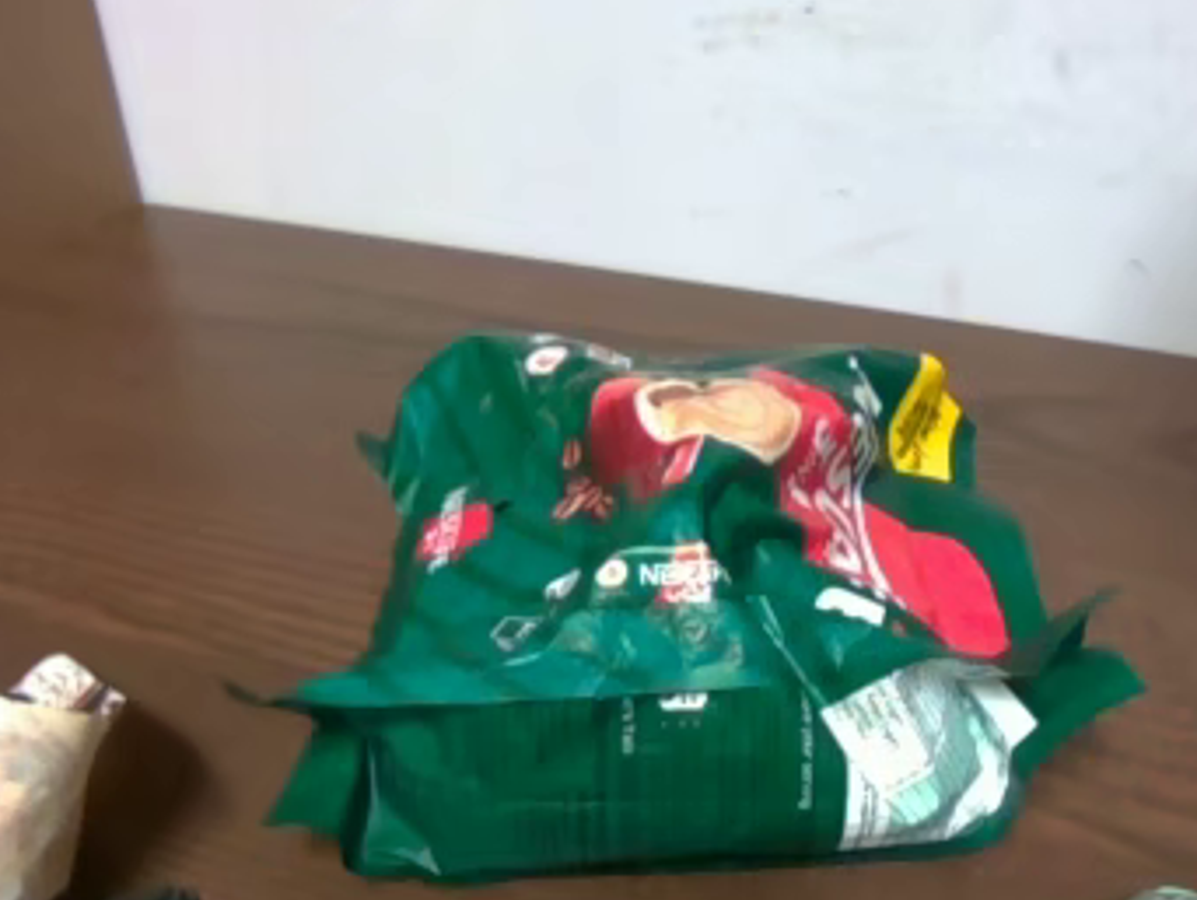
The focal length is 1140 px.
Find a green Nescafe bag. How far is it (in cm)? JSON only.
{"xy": [726, 660], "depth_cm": 27.5}
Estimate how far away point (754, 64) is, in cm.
57.9
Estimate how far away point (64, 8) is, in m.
0.633
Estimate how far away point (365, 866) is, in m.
0.294
